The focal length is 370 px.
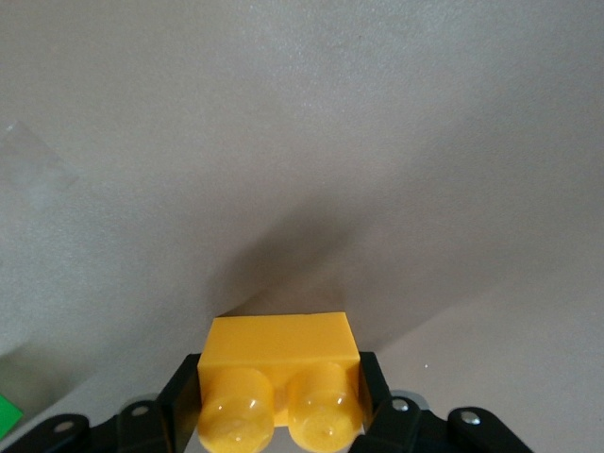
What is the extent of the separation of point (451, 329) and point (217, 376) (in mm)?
116

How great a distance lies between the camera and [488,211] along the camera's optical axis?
0.554 feet

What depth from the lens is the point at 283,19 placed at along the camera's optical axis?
0.467ft

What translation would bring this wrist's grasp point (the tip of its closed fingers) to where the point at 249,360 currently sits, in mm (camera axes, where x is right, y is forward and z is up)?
(-11, -26, 13)

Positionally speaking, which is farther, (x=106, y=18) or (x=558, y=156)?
(x=558, y=156)

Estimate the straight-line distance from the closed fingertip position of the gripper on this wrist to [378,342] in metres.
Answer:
0.050

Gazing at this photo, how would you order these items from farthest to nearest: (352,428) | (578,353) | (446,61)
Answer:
(578,353) → (446,61) → (352,428)

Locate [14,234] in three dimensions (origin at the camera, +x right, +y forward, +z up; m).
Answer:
(-0.123, 0.154, -0.002)

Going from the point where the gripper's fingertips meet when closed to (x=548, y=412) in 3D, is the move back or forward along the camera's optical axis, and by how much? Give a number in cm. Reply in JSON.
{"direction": "forward", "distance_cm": 3.5}

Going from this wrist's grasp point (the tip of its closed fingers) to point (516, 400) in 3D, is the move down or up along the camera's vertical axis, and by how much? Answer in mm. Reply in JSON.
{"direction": "down", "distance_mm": 30}

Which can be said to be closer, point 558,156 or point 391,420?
point 391,420

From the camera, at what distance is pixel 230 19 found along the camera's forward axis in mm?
141

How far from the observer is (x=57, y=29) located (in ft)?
0.449

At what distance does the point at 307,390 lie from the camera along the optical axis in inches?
5.14

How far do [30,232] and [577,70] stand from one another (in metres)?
0.244

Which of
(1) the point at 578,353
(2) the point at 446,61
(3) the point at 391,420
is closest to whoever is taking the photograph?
(3) the point at 391,420

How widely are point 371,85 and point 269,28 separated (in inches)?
1.83

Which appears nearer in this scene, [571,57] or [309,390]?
[309,390]

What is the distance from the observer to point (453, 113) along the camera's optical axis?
157mm

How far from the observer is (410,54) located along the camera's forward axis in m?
0.149

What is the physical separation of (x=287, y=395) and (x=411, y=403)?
0.049 m

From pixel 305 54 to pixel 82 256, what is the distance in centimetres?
12.8

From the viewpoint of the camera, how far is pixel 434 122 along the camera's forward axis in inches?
6.18

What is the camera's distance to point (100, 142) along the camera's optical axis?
14.8 cm

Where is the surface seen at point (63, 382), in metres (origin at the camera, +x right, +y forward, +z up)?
(-0.115, 0.173, -0.072)

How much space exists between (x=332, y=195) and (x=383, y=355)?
0.085 m

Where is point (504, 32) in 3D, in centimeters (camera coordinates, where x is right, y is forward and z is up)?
(8.3, 15.0, 8.2)
